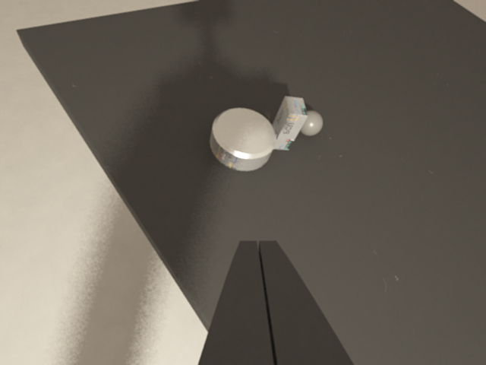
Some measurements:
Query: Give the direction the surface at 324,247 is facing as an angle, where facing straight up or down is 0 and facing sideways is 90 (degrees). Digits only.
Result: 0
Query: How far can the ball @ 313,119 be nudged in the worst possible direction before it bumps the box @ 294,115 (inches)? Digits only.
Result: 0.7
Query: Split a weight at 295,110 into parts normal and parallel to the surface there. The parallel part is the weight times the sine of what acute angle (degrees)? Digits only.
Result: 1
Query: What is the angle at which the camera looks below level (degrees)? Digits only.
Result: 56
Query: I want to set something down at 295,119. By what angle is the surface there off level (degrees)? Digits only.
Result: 89
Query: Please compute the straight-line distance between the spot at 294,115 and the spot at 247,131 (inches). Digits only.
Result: 2.4
